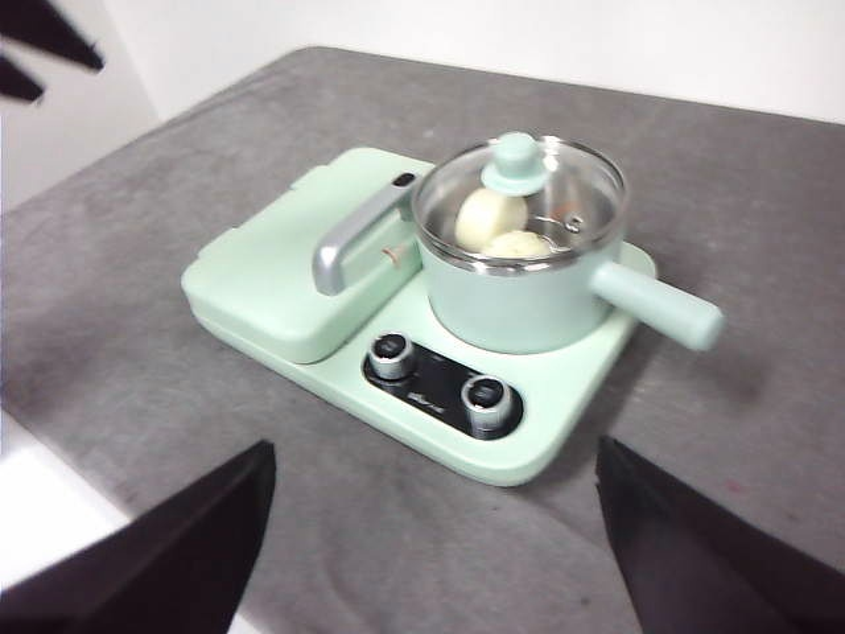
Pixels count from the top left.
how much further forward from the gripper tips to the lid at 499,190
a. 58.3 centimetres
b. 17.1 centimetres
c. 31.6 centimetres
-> c.
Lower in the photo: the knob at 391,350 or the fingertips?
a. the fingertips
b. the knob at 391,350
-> a.
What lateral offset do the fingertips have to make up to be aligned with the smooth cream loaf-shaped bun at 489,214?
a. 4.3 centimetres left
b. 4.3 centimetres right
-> b.
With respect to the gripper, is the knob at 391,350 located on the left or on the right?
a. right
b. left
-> b.
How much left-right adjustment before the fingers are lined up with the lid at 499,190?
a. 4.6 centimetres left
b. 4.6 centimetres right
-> b.
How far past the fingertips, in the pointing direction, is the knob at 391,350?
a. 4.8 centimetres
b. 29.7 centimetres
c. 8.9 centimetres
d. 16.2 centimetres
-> b.
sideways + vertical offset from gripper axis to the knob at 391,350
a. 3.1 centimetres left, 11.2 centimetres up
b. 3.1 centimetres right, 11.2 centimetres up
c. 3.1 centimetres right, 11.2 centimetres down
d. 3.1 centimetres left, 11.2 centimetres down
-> d.
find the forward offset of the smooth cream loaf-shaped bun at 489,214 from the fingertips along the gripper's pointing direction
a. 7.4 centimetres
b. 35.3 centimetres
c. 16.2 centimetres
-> b.
